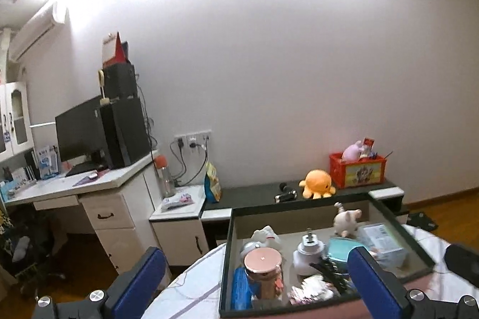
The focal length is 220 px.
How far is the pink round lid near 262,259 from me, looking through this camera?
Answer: About 24.4 cm from the camera.
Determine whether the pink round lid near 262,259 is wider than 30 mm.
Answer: Yes
